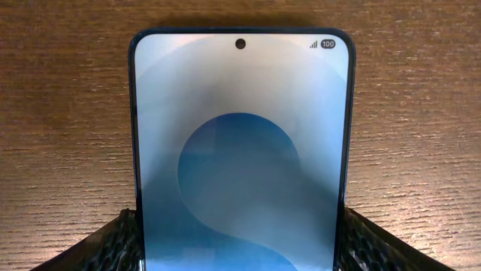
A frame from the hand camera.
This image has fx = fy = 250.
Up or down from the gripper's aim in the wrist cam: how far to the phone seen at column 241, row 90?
52 millimeters up.
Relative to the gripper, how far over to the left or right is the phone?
1 millimeter right.
